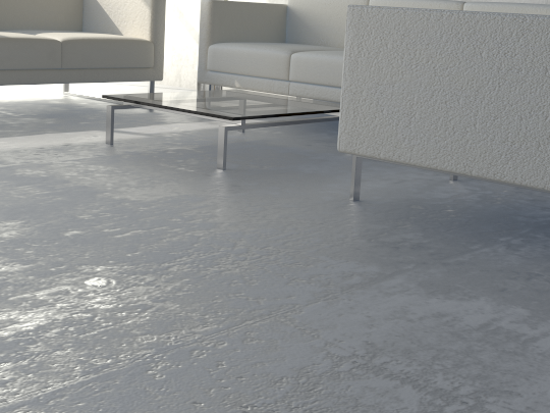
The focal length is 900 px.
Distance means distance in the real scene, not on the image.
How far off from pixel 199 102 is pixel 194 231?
4.26ft

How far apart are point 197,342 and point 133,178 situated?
4.71ft

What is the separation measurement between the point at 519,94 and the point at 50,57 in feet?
8.51

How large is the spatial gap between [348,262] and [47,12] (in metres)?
3.30

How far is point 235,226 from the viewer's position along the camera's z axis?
238 cm

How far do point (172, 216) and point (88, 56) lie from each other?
2.17 meters

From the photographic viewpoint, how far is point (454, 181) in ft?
10.6

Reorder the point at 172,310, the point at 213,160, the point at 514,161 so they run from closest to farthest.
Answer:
1. the point at 172,310
2. the point at 514,161
3. the point at 213,160

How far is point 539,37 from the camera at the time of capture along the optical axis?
2237mm

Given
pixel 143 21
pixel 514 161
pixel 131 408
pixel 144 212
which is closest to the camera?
pixel 131 408

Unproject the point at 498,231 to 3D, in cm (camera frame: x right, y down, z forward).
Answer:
(62, 7, 249)

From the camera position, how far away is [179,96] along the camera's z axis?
12.1ft

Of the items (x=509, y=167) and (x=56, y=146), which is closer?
(x=509, y=167)

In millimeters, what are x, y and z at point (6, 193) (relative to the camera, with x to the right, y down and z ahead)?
(-776, -39, 2623)

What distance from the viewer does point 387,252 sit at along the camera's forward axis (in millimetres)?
2216

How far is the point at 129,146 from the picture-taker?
3563 mm

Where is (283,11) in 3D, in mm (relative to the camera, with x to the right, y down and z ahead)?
(49, -1103, 5069)

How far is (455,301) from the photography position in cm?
187

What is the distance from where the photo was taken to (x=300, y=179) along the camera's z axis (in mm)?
3075

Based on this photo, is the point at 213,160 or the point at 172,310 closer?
the point at 172,310

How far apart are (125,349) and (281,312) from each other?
1.13 ft

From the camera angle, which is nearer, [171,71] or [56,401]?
[56,401]

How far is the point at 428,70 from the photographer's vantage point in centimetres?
246
